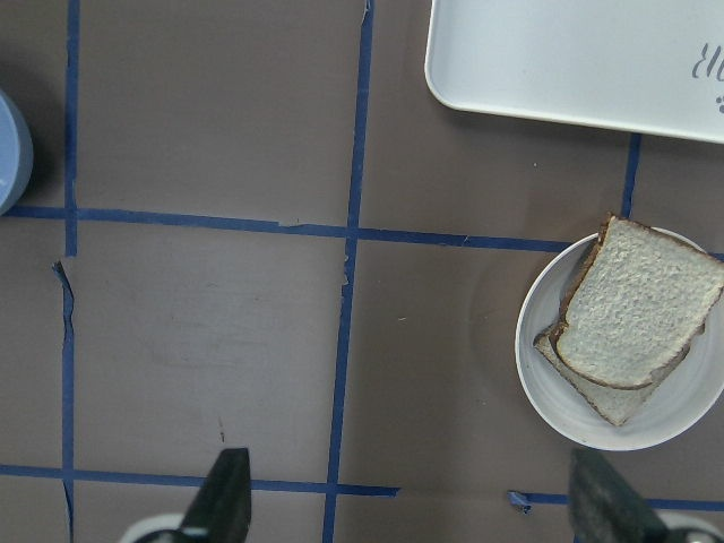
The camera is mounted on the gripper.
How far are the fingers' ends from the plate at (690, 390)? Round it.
43 cm

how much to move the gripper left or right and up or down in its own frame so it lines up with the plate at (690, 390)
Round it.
29 cm right and 9 cm down

